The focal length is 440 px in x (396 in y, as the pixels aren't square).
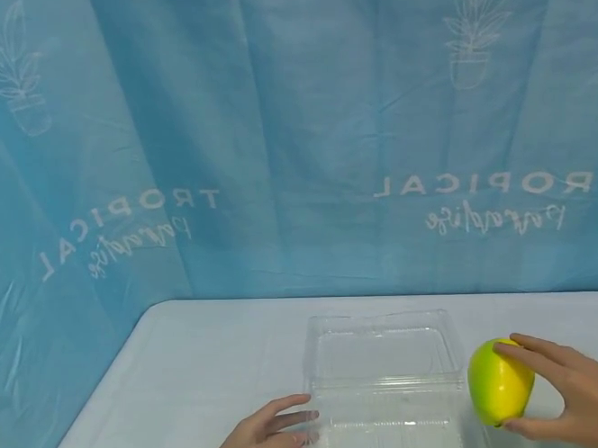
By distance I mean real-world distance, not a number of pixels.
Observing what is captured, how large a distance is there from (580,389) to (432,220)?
15.56 inches

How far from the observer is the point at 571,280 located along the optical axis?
741mm

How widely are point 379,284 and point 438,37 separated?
46.0cm

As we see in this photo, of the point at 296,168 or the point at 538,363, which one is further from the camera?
the point at 296,168

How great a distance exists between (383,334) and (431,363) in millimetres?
88

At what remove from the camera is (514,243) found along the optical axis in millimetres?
727

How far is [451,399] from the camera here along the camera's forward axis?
56.4 centimetres

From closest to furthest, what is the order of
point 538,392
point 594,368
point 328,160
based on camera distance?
point 594,368, point 538,392, point 328,160

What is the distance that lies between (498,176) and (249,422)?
533 millimetres

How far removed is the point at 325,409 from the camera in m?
0.572

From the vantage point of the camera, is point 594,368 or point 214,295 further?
point 214,295

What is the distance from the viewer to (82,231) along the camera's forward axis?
66.6 cm

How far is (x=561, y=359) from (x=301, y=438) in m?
0.293

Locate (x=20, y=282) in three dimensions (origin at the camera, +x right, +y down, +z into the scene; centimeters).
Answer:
(-32.9, 7.8, 52.5)

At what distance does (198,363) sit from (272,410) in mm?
219

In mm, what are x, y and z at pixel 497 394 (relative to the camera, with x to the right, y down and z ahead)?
(210, 200, 436)

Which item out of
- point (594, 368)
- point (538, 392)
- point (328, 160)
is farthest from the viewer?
point (328, 160)

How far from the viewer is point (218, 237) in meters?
0.787

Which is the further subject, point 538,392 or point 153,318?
point 153,318

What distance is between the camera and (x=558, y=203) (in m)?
0.669

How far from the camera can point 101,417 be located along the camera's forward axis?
60.5cm

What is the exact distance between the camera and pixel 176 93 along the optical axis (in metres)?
0.648

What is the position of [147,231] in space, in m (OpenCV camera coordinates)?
(-0.262, 0.017, 0.768)
